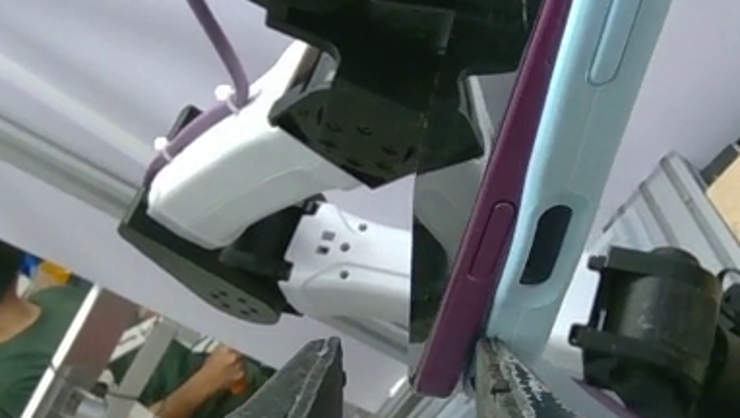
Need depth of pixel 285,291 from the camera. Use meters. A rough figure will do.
The camera is 0.54 meters from pixel 285,291.

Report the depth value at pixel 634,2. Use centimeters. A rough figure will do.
It's roughly 10 centimeters from the lens.

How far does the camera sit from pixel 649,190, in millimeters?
Somewhere near 766 millimeters.

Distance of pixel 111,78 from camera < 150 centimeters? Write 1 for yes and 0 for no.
1

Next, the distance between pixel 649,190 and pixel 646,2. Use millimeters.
707 millimeters or so.

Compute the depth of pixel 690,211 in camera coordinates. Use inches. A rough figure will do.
Its depth is about 27 inches.

